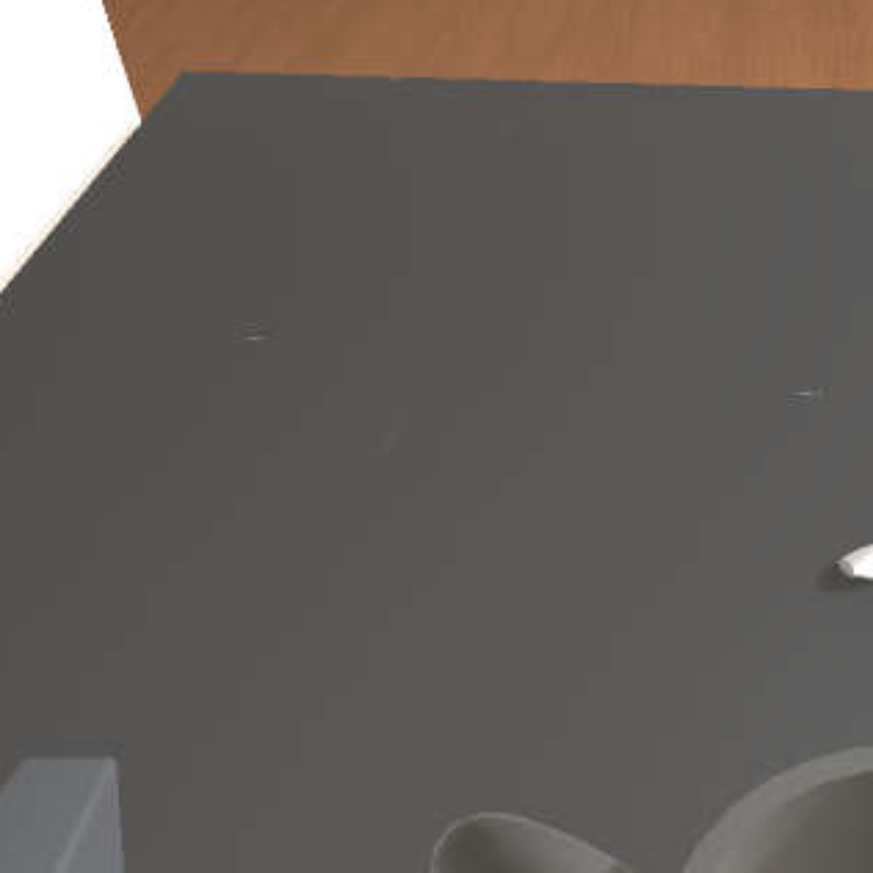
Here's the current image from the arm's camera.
What's the lateral misalignment of the spot at pixel (40, 352) relative to the jaws?
[A] 0.131 meters right
[B] 0.131 meters left
=> [B] 0.131 meters left
Would a 0.15 meters advance of the TCP along its approach vector fall short of the spot at pixel (40, 352)?
[A] Yes
[B] No
=> [A] Yes
